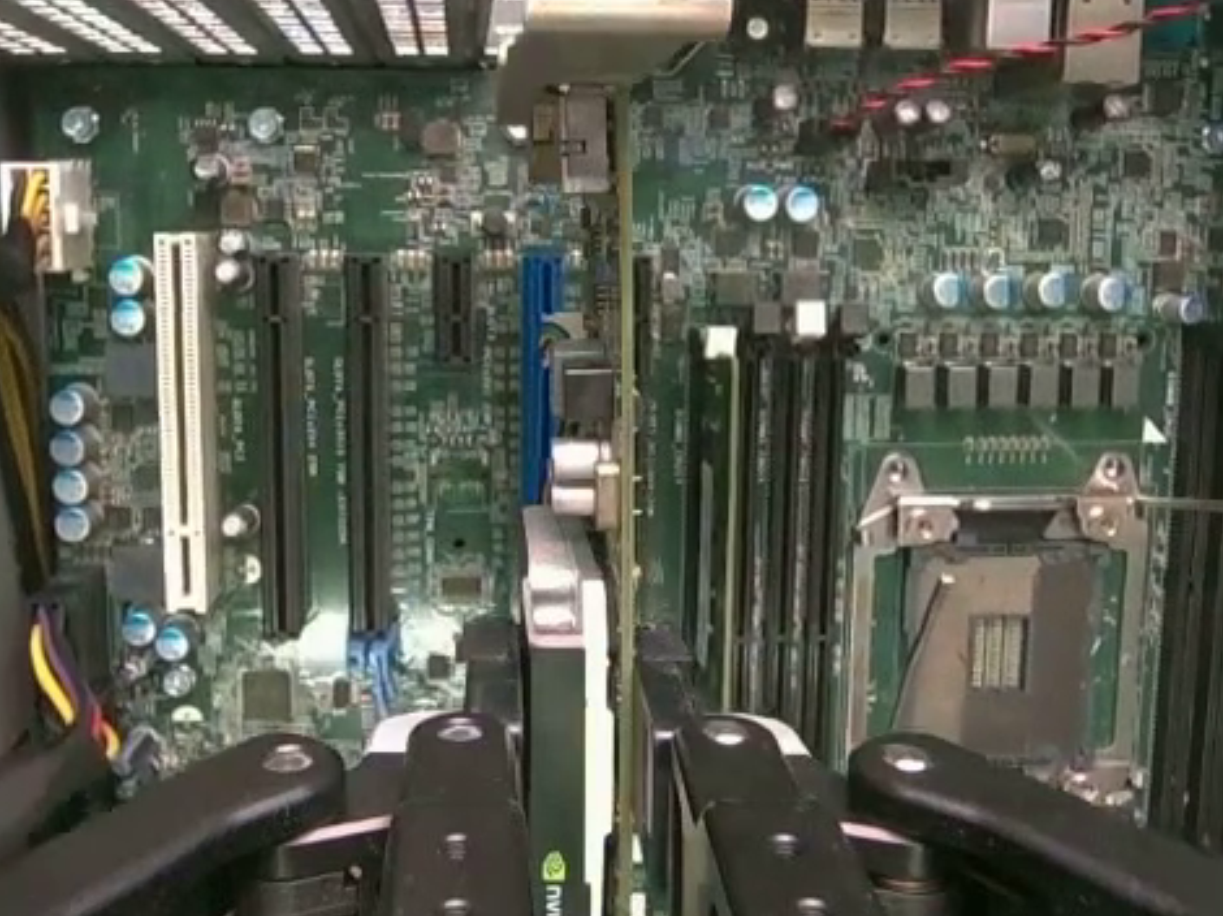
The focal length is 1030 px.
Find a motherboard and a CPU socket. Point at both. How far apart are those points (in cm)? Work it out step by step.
Motherboard: pixel (399, 227), depth ≈ 24.0 cm
CPU socket: pixel (997, 644), depth ≈ 25.8 cm
Difference across the image ≈ 18.1 cm
Depth difference = 25.8 − 24.0 = 1.8 cm
Total distance = √(difference across the image² + depth difference²) = √(18.1² + 1.8²) = 18.2 cm
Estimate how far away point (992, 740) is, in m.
0.259
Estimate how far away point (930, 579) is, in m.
0.253
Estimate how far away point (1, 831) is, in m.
0.181
